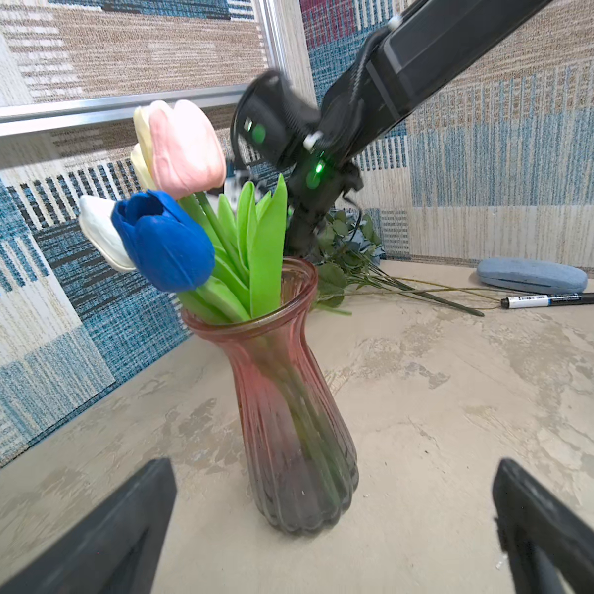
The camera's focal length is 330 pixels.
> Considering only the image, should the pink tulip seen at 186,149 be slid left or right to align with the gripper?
right
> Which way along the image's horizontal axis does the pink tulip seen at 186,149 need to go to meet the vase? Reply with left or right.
right
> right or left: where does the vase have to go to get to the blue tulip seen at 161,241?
left
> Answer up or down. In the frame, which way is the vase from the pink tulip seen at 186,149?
down
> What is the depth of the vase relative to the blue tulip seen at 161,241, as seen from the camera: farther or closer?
farther
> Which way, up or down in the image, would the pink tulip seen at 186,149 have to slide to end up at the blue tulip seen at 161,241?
down
